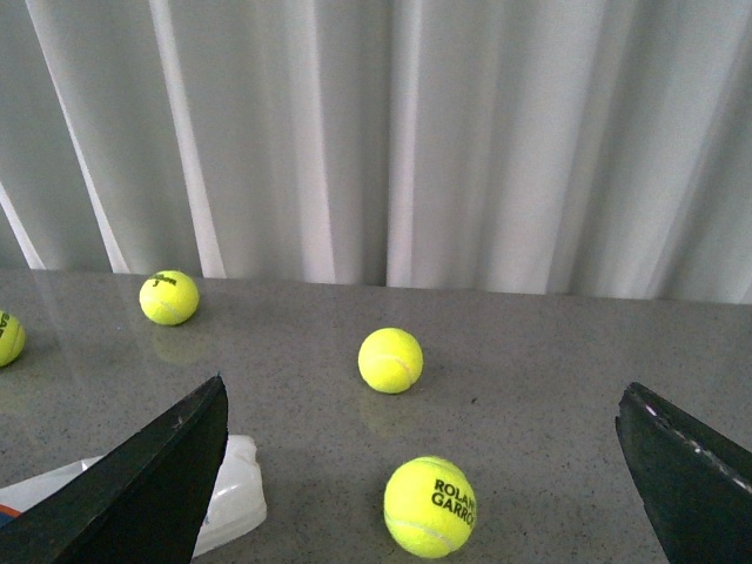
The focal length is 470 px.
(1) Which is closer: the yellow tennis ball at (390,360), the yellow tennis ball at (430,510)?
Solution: the yellow tennis ball at (430,510)
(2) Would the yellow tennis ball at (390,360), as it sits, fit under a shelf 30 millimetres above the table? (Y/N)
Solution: N
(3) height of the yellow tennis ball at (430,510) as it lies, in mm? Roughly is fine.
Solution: 61 millimetres
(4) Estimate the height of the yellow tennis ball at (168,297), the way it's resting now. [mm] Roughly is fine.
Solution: 64 millimetres
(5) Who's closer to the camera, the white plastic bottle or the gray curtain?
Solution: the white plastic bottle
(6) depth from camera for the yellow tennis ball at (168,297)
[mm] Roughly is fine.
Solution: 576 millimetres
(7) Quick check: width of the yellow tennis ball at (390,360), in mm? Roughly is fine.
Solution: 65 millimetres
